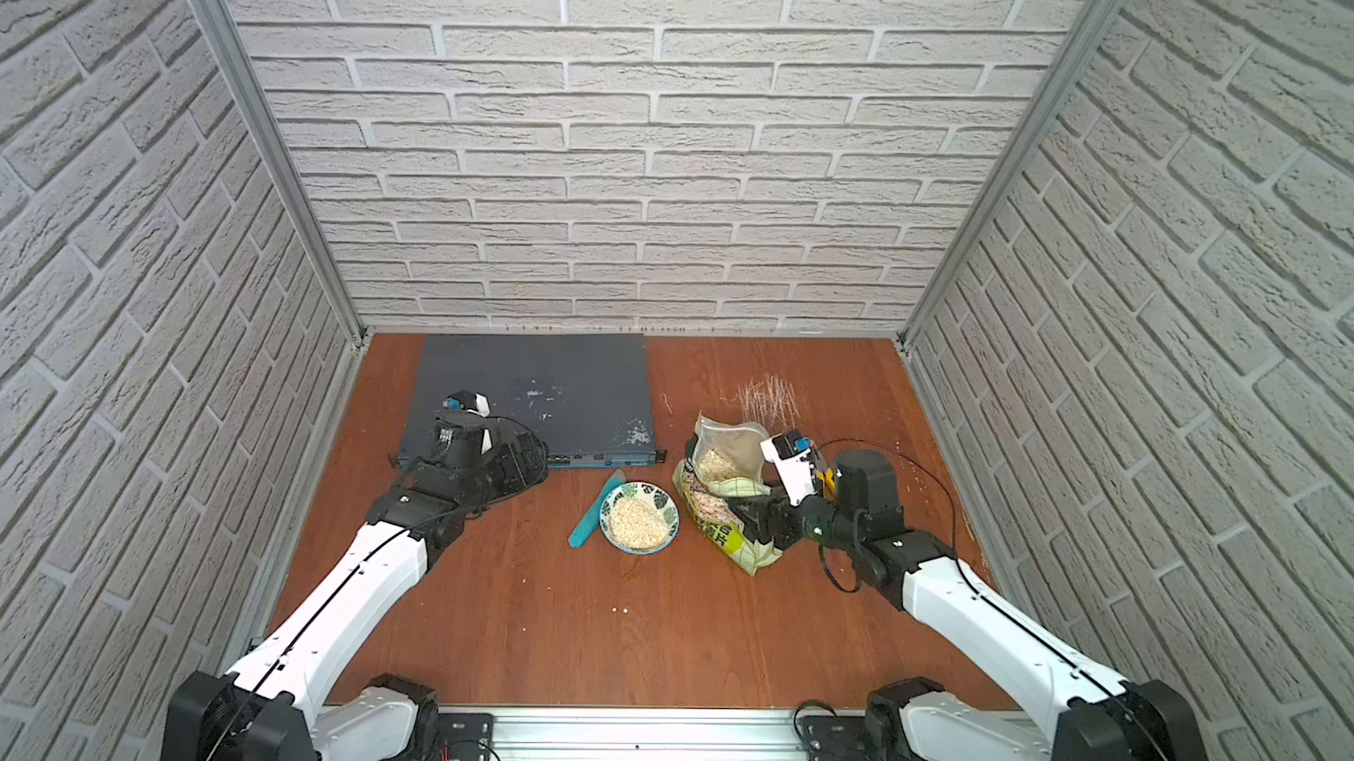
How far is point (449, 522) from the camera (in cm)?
59.5
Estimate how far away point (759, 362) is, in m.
1.187
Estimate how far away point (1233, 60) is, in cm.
62.5
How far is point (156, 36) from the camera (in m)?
0.711
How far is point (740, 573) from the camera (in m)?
0.906
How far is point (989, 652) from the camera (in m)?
0.507
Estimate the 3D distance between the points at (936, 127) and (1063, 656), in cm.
79.7
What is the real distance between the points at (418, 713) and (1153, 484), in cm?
91.6
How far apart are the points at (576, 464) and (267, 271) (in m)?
0.600
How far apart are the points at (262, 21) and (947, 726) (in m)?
1.209
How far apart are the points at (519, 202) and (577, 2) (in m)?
0.330
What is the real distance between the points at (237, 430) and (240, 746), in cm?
55.3
